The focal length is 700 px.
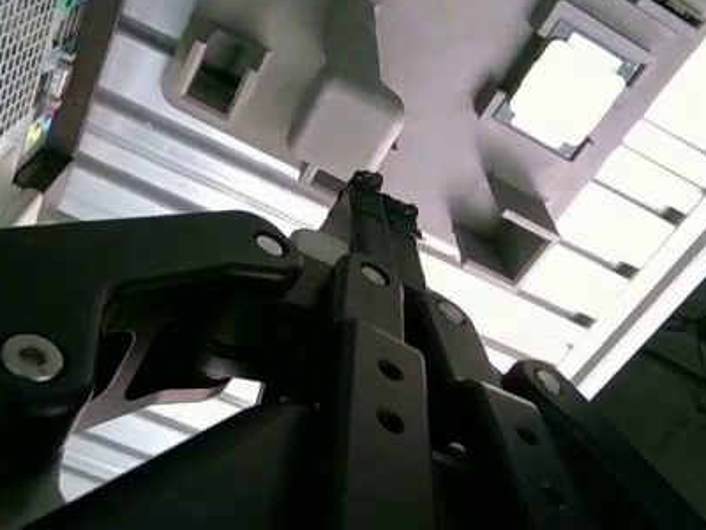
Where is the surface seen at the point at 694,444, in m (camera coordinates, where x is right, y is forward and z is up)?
(0.771, 1.609, -0.406)

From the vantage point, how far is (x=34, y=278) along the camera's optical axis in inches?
3.20

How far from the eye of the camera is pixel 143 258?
95mm

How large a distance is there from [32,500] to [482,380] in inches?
2.68

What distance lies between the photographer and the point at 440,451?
101 mm

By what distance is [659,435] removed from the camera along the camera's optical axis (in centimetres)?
159.6

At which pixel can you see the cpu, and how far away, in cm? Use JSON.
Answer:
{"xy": [570, 92], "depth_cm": 33.4}

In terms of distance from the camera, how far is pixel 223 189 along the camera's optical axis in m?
0.384

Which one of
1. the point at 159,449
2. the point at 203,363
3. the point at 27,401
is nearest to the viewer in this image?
the point at 27,401

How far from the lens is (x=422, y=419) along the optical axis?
0.287ft

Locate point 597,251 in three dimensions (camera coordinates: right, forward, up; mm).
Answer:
(139, 406, 7)

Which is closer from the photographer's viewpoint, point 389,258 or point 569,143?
point 389,258

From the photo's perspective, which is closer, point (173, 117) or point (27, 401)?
point (27, 401)

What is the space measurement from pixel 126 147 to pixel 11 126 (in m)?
0.090

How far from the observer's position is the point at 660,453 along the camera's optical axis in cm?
162.2

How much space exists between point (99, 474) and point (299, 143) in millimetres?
378

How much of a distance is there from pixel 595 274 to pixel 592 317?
30mm

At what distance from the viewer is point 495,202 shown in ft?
1.149
